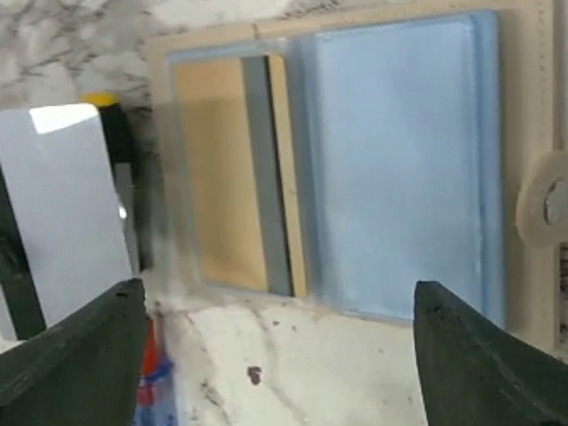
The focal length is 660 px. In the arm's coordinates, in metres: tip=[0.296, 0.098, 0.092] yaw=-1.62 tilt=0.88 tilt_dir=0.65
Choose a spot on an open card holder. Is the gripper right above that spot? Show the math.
Open card holder: at (533, 88)
Where the gripper would land: (421, 231)
Gap right in the image ~ 0.029 m
Gap up in the image ~ 0.042 m
Image right, in the arm's axes = (cos(yaw), sin(yaw)) = (cos(-1.62), sin(-1.62)) = (-0.049, -0.999)
Image up, in the arm's axes = (-sin(yaw), cos(yaw)) = (0.999, -0.049)
Move = gap right * image right + gap up * image up = 0.029 * (-0.049, -0.999) + 0.042 * (0.999, -0.049) = (0.041, -0.031) m
Goal = tip + move = (0.296, 0.098) + (0.041, -0.031) = (0.337, 0.067) m
Length of the move = sqrt(0.041**2 + (-0.031)**2) = 0.051 m
Lined up (within 0.02 m)? 0.051 >= 0.02, so no
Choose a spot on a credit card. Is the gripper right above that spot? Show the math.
Credit card: at (49, 207)
Where the gripper would land: (421, 231)
Gap right in the image ~ -0.107 m
Gap up in the image ~ 0.004 m
Image right, in the arm's axes = (cos(yaw), sin(yaw)) = (cos(-1.62), sin(-1.62)) = (-0.049, -0.999)
Image up, in the arm's axes = (-sin(yaw), cos(yaw)) = (0.999, -0.049)
Move = gap right * image right + gap up * image up = -0.107 * (-0.049, -0.999) + 0.004 * (0.999, -0.049) = (0.009, 0.107) m
Goal = tip + move = (0.296, 0.098) + (0.009, 0.107) = (0.305, 0.205) m
Length of the move = sqrt(0.009**2 + 0.107**2) = 0.107 m
Lined up (within 0.02 m)? 0.107 >= 0.02, so no
